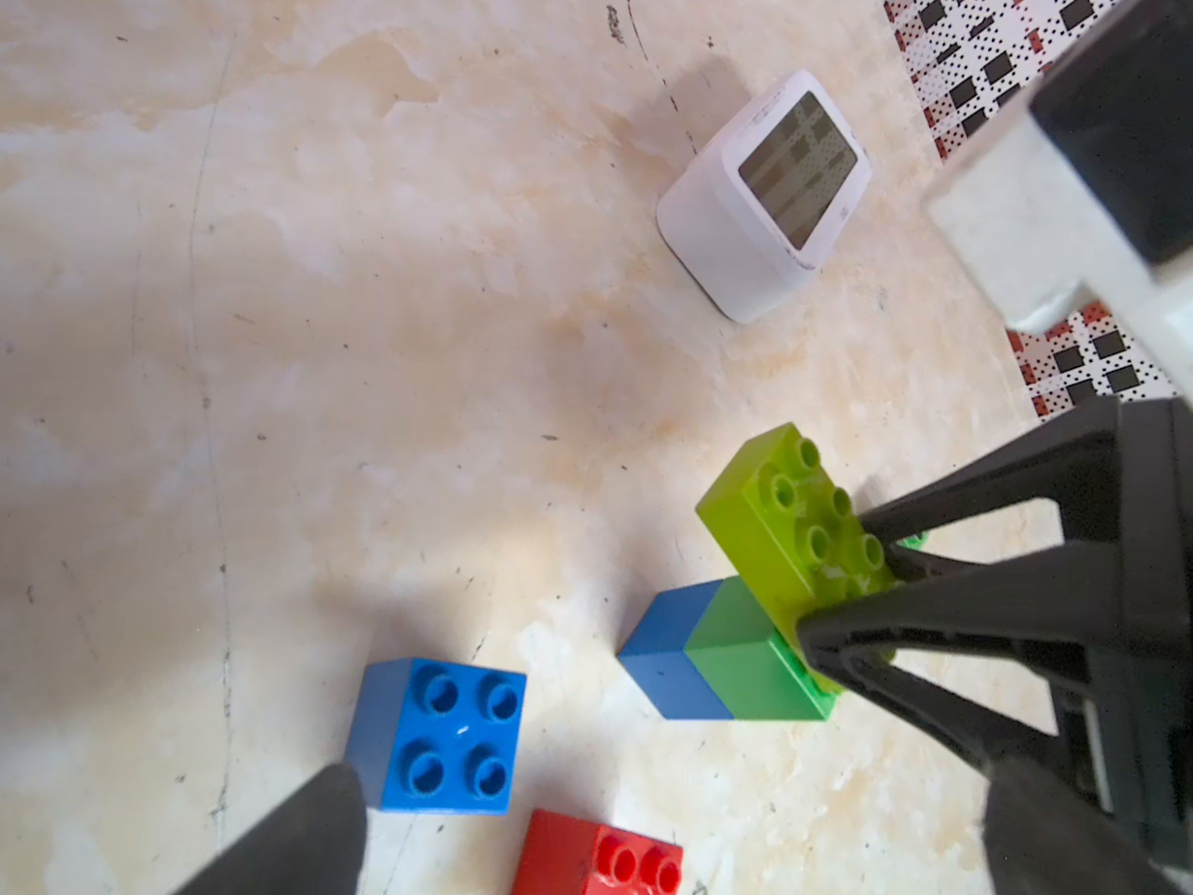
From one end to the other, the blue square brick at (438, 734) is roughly 4 centimeters.
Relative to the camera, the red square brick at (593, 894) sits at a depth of 17 centimeters.
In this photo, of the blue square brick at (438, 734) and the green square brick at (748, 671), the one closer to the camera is the blue square brick.
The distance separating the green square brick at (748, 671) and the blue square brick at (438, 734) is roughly 9 centimeters.
